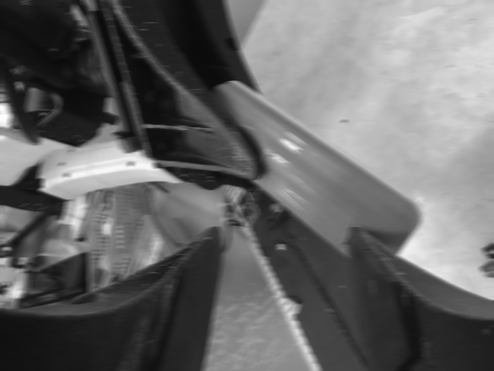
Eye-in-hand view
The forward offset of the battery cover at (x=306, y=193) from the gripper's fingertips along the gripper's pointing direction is 2.4 cm.
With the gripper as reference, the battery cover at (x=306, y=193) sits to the right.
